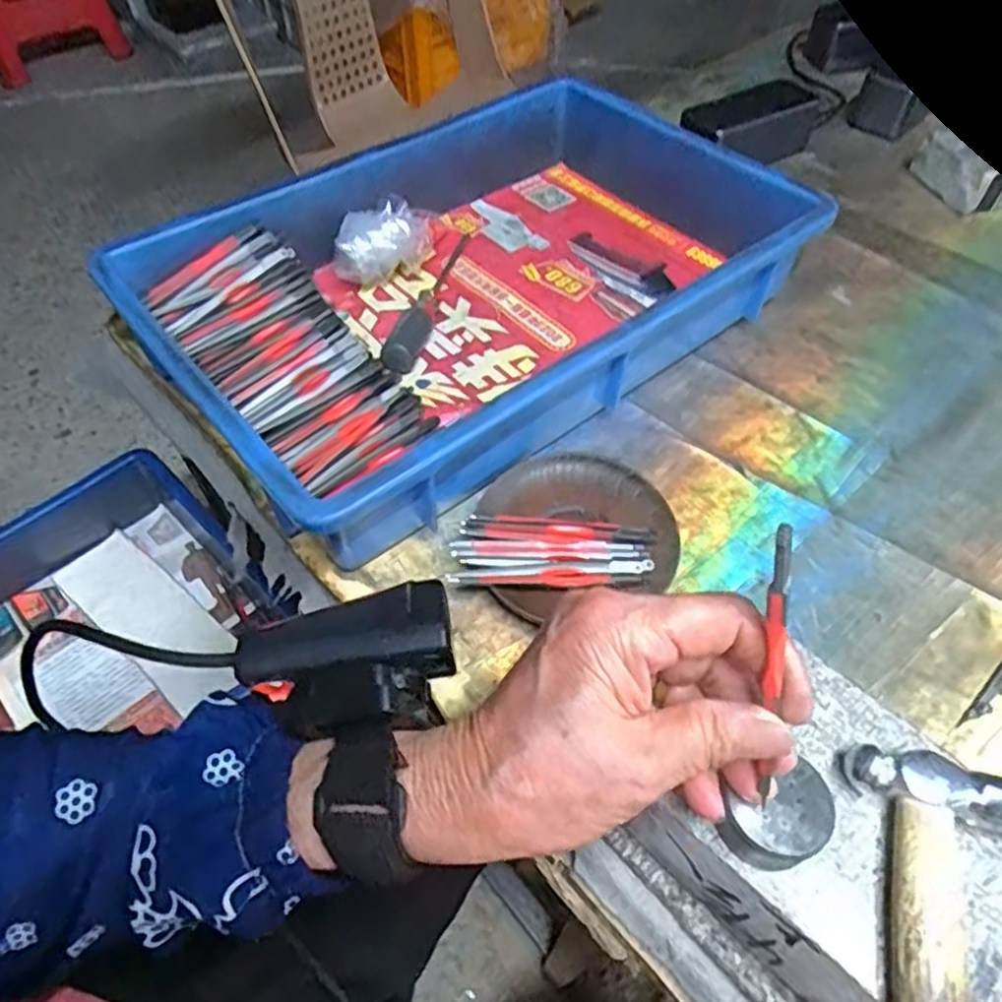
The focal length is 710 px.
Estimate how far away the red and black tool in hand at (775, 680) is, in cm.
22.0
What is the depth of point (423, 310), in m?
0.53
